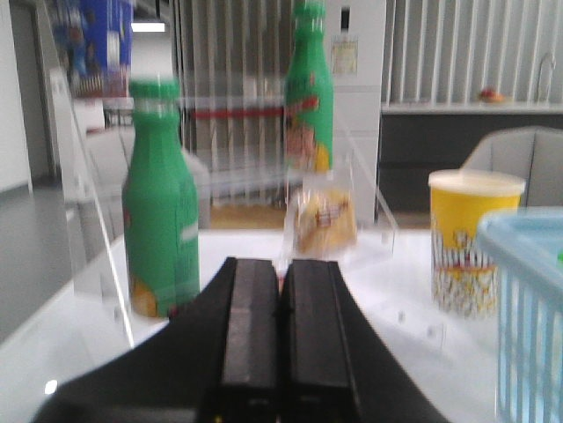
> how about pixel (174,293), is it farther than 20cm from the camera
Yes
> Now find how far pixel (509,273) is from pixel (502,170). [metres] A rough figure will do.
1.52m or so.
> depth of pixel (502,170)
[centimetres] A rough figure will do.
Looks like 168cm.
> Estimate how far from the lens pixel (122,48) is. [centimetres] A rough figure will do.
Looks like 47cm.
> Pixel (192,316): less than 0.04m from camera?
No
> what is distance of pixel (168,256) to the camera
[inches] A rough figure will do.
About 15in.
